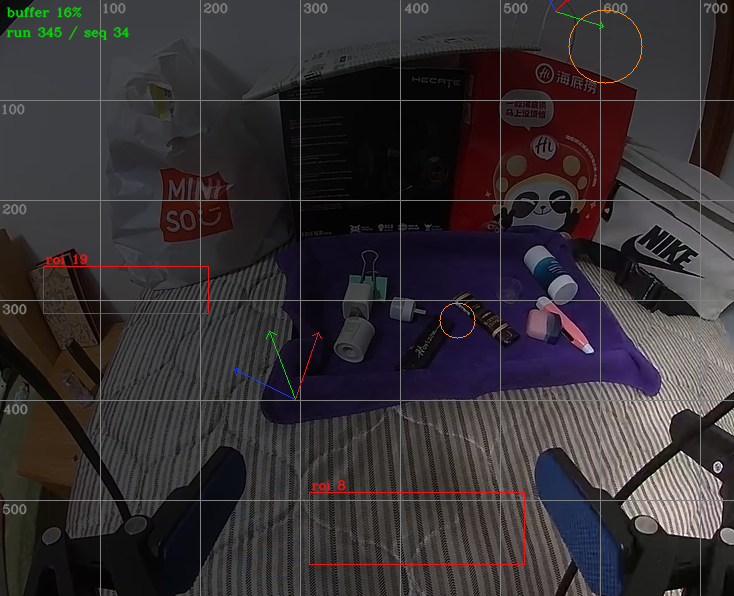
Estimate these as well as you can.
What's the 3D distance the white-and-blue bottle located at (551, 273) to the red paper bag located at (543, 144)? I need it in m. 0.167m
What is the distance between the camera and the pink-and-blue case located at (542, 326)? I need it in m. 0.319m
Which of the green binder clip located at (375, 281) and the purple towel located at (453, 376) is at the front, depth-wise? the purple towel
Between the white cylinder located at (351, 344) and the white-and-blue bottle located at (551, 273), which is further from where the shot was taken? the white-and-blue bottle
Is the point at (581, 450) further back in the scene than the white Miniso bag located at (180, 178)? no
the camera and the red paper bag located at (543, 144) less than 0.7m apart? yes
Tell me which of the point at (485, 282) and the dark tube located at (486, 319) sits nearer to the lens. the dark tube located at (486, 319)
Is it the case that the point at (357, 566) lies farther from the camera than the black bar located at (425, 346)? no
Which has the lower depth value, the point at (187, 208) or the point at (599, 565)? the point at (599, 565)
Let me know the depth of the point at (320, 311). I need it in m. 0.357m
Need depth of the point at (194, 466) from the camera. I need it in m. 0.242m
